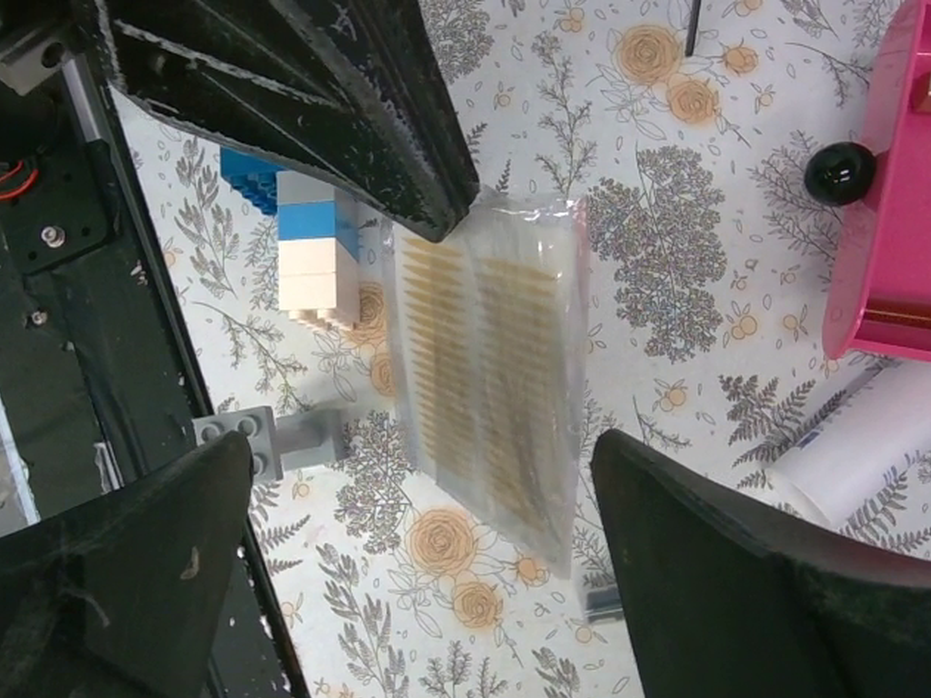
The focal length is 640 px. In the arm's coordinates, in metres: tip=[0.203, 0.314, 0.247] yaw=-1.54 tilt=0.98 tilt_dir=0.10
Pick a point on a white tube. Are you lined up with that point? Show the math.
White tube: pixel (921, 397)
Spot straight below the gripper: (437, 437)
Gap right in the image ≈ 0.238 m
Gap up in the image ≈ 0.017 m
Image right, in the arm's axes = (cos(yaw), sin(yaw)) = (cos(-1.54), sin(-1.54)) = (0.031, -1.000)
Image up, in the arm's axes = (-sin(yaw), cos(yaw)) = (1.000, 0.031)
Move = gap right × image right + gap up × image up = 0.238 × (0.031, -1.000) + 0.017 × (1.000, 0.031) = (0.024, -0.237) m
Target = tip + move = (0.203, 0.314) + (0.024, -0.237) = (0.227, 0.077) m
Length of the move = √(0.024² + (-0.237)²) = 0.238 m
Lined up (within 0.02 m)? 0.238 ≥ 0.02, so no
